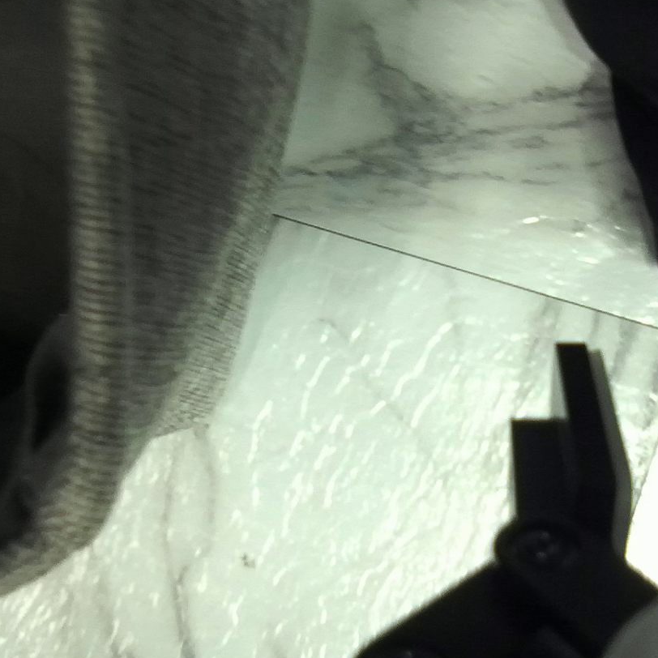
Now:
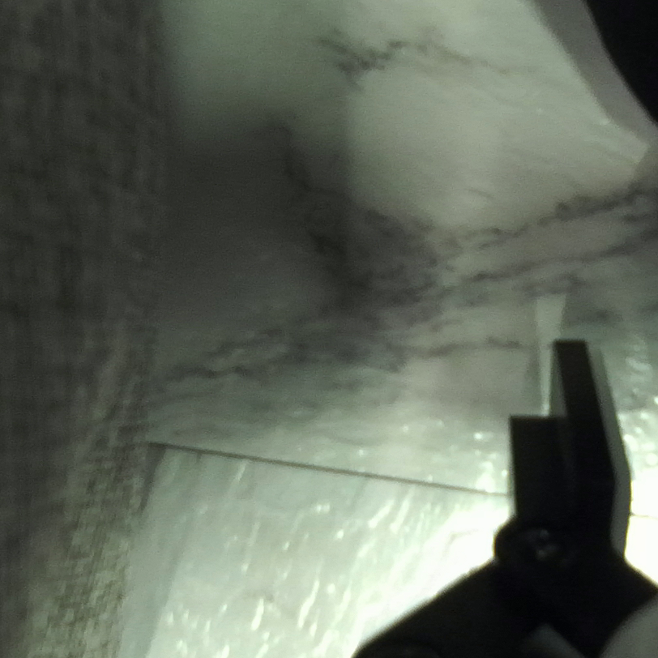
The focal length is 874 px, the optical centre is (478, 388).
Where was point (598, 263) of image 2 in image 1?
[557, 131]
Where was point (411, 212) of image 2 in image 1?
[441, 86]
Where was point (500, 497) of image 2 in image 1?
[484, 278]
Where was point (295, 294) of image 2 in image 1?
[366, 129]
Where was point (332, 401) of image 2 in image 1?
[383, 200]
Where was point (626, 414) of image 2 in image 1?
[570, 234]
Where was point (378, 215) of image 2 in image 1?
[421, 86]
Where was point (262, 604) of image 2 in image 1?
[328, 327]
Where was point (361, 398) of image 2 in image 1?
[401, 201]
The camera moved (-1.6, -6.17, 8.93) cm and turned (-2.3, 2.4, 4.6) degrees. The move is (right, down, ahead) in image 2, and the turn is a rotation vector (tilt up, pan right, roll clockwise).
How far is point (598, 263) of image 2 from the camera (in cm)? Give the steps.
Match in image 1: (557, 131)
Lens distortion: small
Corrected for the turn = (557, 131) rotated by (2.3, -2.4, -4.6) degrees = (499, 89)
Parallax in y = 89 − 263 = -174 px
Pixels from centre = 89 − 388 = -299 px
Depth = (focal length × move down − pixels from centre × move ahead) / parallax = (874 × (-6.17) − (-299) × 8.93) / (-174) = (-5392.58 − (-2670.07)) / (-174) = -2722.51 / (-174) = 15.6 cm
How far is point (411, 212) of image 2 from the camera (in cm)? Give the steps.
Match in image 1: (441, 86)
Lens distortion: small
Corrected for the turn = (441, 86) rotated by (2.3, -2.4, -4.6) degrees = (377, 51)
Parallax in y = 51 − 212 = -161 px
Pixels from centre = 51 − 388 = -337 px
Depth = (focal length × move down − pixels from centre × move ahead) / parallax = (874 × (-6.17) − (-337) × 8.93) / (-161) = (-5392.58 − (-3009.41)) / (-161) = -2383.17 / (-161) = 14.8 cm
